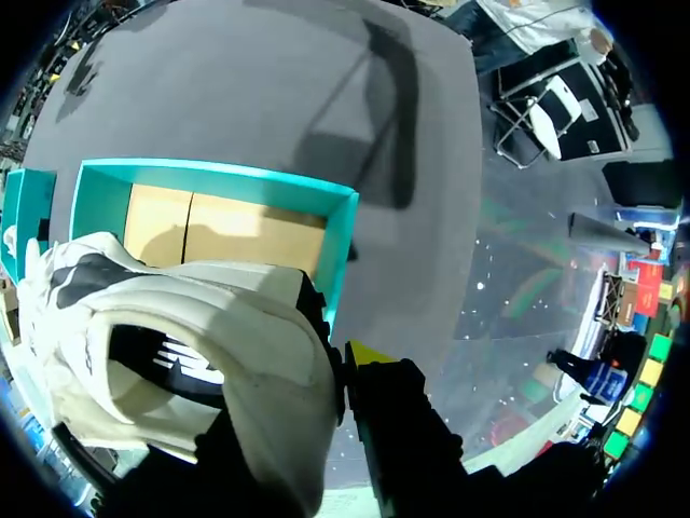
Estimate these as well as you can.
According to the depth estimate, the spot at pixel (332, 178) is 328 millimeters from the camera.
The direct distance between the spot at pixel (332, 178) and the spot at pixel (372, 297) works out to 194 millimeters.
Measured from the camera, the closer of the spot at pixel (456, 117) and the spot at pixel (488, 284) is the spot at pixel (456, 117).
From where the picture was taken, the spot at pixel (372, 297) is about 357 millimeters away.
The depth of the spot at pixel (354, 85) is 317 millimeters.
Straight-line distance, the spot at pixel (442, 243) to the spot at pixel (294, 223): 251 millimeters.
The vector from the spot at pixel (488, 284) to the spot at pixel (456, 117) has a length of 1249 millimeters.
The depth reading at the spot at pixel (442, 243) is 369 millimeters.
